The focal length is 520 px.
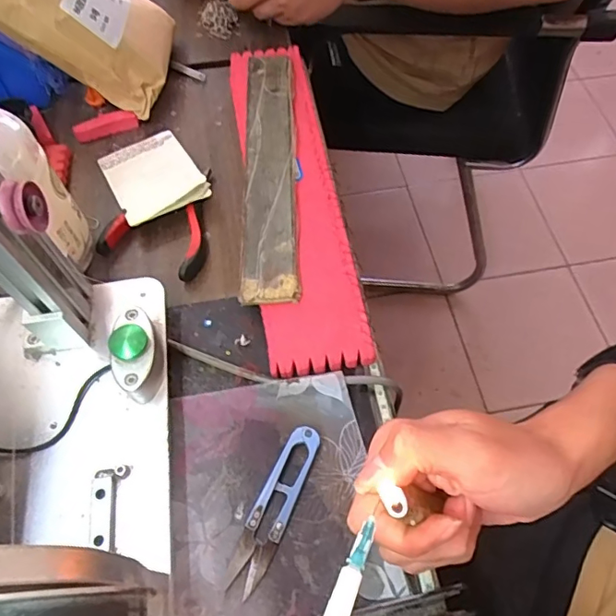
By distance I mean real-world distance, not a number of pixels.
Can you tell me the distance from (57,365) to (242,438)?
0.438ft

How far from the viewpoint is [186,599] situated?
0.301 metres

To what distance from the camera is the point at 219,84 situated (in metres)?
0.506

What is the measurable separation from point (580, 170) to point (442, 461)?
1.302 m

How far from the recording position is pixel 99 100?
1.599ft

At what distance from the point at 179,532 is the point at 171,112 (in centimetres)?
36.6

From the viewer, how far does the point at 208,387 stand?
0.361 metres

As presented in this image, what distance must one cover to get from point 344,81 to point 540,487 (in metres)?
0.620

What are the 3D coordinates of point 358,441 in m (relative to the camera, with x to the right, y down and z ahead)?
(0.033, 0.088, 0.343)

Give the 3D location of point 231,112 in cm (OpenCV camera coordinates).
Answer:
(-7.2, -18.2, 48.6)

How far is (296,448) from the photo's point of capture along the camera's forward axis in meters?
0.338

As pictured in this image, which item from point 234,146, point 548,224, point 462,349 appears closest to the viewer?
point 234,146

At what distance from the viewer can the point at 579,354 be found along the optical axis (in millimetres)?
1095

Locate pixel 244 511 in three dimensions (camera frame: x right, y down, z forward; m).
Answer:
(-0.039, 0.126, 0.322)

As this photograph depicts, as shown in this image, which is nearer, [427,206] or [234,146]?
[234,146]

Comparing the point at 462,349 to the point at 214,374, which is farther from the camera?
the point at 462,349

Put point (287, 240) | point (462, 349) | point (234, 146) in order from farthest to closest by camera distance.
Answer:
1. point (462, 349)
2. point (234, 146)
3. point (287, 240)

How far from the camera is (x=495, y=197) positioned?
1210mm

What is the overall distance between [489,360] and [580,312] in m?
0.244

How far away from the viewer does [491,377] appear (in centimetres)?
108.4

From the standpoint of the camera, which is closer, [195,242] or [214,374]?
[214,374]

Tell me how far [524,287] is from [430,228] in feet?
0.813

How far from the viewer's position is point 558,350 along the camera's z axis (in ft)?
3.633
